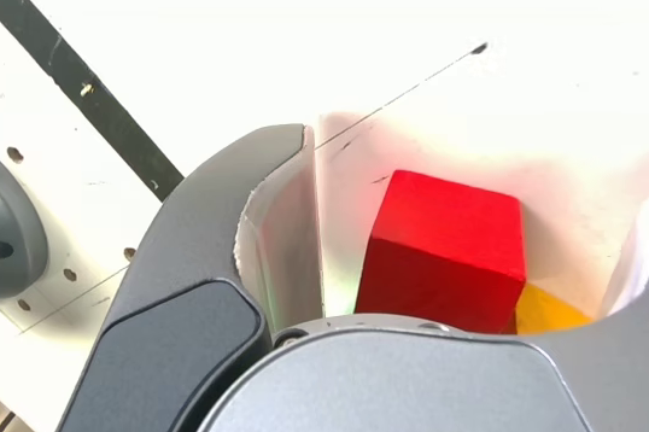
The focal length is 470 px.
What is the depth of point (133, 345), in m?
0.07
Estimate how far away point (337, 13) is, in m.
0.14
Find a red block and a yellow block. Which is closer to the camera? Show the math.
Red block: pixel (445, 251), depth ≈ 11.9 cm
Yellow block: pixel (542, 314), depth ≈ 15.5 cm
Depths: 11.9 < 15.5
Answer: red block
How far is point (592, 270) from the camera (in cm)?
15.1
